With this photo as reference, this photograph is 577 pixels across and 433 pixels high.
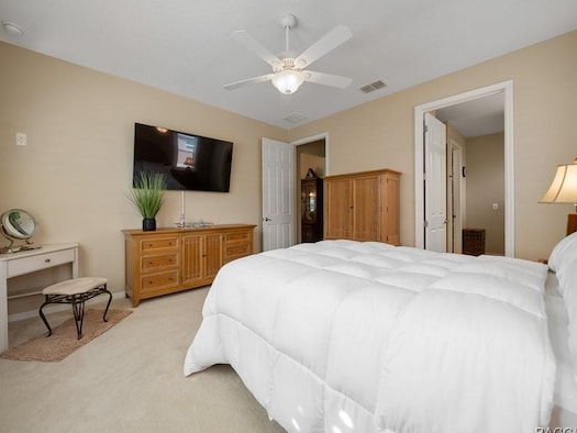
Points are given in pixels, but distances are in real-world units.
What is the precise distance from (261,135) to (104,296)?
136 inches

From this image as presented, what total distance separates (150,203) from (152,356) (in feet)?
5.73

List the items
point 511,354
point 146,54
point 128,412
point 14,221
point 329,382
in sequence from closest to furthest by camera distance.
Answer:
point 511,354 < point 329,382 < point 128,412 < point 14,221 < point 146,54

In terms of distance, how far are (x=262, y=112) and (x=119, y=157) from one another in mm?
2314

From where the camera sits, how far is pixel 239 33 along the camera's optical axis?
1666mm

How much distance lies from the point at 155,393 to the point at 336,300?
49.9 inches

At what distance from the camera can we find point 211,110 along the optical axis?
3.84 meters

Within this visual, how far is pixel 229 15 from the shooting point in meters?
2.05

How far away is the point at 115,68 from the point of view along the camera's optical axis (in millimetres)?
2712

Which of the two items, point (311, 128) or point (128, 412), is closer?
point (128, 412)

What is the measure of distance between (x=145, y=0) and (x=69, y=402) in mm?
2793

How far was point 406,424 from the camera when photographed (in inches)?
32.0

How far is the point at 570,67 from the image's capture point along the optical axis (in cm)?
256

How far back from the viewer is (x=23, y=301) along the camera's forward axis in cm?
229

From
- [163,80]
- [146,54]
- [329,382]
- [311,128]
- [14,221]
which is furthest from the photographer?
[311,128]

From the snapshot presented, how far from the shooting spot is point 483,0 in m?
2.09

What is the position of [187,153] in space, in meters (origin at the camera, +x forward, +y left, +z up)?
(3.46, 1.47, 0.90)

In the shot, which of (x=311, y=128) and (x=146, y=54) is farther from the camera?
(x=311, y=128)

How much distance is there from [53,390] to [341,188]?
3.50 metres

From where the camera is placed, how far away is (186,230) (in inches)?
120

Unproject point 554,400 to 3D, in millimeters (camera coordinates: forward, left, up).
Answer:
(729, -668, -468)

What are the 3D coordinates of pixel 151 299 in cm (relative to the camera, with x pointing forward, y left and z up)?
(289, 166, -99)

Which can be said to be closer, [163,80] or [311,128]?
[163,80]
